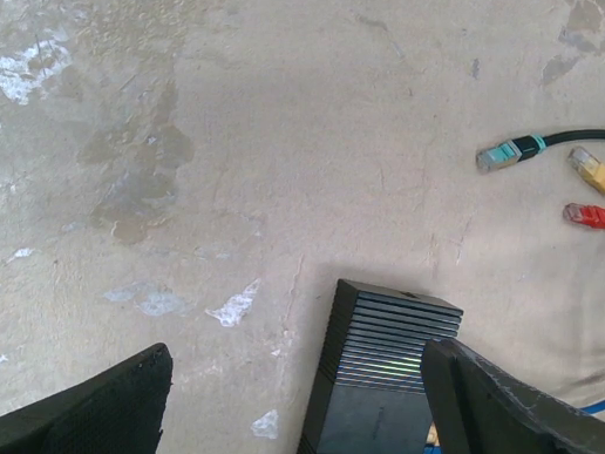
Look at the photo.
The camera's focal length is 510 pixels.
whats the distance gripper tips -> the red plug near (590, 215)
Approximately 268 millimetres.
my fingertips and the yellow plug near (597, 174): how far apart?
Approximately 273 millimetres.
